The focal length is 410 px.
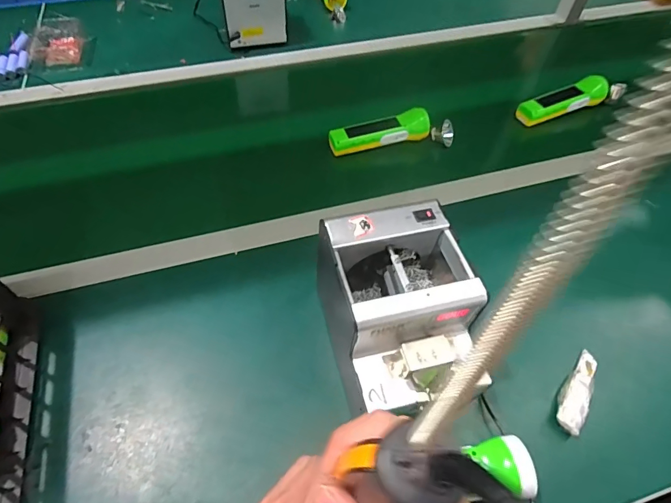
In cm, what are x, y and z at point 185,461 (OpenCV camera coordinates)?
(-15.0, 20.9, 40.7)

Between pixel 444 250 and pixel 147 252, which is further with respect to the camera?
pixel 147 252

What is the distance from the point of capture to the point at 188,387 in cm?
44.5

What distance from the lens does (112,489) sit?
39.0cm

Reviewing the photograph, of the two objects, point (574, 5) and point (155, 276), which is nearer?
point (155, 276)

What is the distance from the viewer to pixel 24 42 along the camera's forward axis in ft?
2.671

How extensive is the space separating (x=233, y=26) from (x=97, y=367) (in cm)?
70.1

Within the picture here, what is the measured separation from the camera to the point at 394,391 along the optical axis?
15.08 inches

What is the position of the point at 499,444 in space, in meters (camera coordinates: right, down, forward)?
(0.154, 0.182, 0.401)

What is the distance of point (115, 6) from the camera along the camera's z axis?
99.3cm

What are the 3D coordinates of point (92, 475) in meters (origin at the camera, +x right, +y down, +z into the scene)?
(-0.239, 0.219, 0.396)

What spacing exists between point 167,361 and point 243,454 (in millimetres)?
136

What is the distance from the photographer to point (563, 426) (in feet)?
1.453

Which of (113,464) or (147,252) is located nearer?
(113,464)

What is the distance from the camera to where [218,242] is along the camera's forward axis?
0.555m

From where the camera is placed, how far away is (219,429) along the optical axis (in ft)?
1.395

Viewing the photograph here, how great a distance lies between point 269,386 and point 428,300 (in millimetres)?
210

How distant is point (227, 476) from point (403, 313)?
0.783ft

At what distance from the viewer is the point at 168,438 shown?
16.46 inches

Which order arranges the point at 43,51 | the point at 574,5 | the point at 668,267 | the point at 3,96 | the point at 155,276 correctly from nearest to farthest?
the point at 155,276 → the point at 668,267 → the point at 3,96 → the point at 43,51 → the point at 574,5

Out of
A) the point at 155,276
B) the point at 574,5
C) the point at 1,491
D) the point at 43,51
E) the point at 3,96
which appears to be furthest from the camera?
the point at 574,5

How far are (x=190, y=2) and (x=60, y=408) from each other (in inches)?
37.93

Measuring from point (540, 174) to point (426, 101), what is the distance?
0.440m
